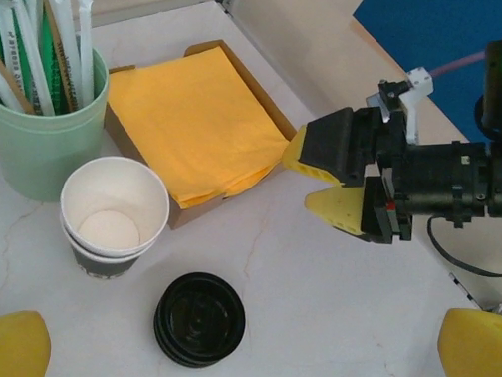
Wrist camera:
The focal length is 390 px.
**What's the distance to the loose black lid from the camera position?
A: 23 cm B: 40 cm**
B

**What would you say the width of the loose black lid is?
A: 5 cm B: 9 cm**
B

